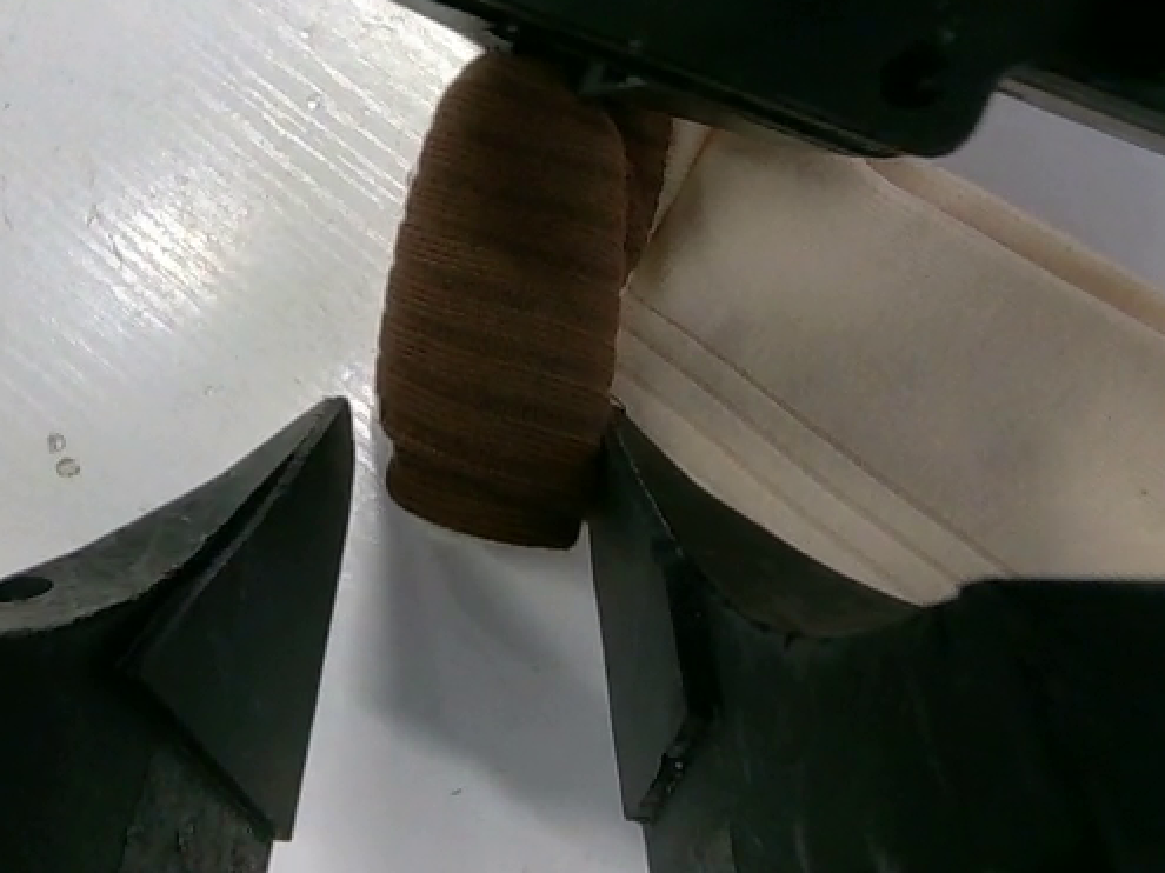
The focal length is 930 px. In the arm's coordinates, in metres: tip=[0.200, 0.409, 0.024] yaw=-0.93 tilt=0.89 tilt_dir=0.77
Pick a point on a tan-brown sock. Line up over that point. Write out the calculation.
Tan-brown sock: at (535, 187)
Spot straight below the gripper: (466, 427)
Offset right in the image ≈ 0.015 m
Offset up in the image ≈ 0.035 m
Image right, in the arm's axes = (cos(yaw), sin(yaw)) = (cos(-0.93), sin(-0.93)) = (0.598, -0.802)
Image up, in the arm's axes = (-sin(yaw), cos(yaw)) = (0.802, 0.598)
Move = offset right · image right + offset up · image up = 0.015 · (0.598, -0.802) + 0.035 · (0.802, 0.598) = (0.037, 0.009) m
Target = tip + move = (0.200, 0.409) + (0.037, 0.009) = (0.237, 0.418) m
Distance to move = √(0.037² + 0.009²) = 0.038 m
Lined up to begin with (within 0.02 m)? 0.038 ≥ 0.02, so no
